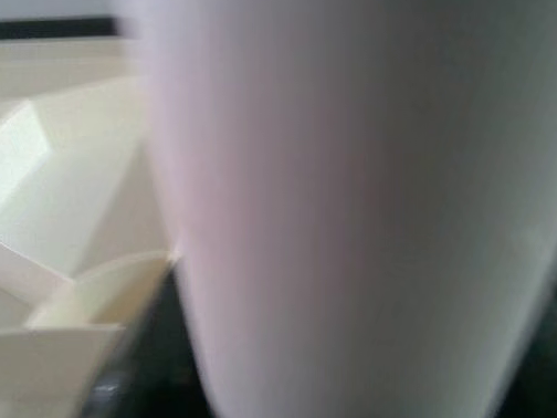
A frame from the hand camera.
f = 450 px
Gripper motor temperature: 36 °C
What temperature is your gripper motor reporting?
36 °C
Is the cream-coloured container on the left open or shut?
The cream-coloured container on the left is open.
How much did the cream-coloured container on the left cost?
I can't tell from the photo what the container cost.
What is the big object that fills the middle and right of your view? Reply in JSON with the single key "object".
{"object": "pale, tapered object that looks like a cup"}
Work out how far the point at [384, 196] is from the camera's viewpoint.
Roughly 4.8 cm.
